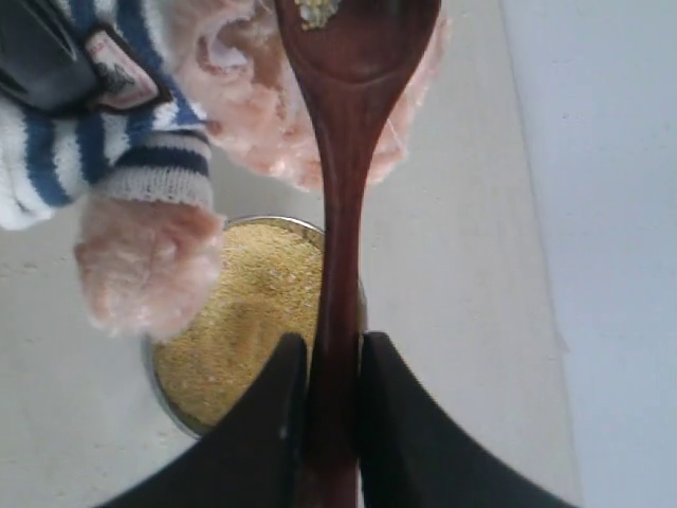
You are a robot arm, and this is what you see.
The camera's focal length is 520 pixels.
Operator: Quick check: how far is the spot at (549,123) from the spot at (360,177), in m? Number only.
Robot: 0.453
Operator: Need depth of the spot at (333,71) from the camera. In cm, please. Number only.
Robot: 11.1
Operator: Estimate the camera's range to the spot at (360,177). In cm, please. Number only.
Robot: 11.0
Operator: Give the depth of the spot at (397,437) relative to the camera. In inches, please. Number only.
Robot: 3.1
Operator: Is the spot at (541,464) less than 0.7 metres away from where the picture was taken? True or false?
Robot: True.
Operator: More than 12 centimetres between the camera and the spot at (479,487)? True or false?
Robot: False.
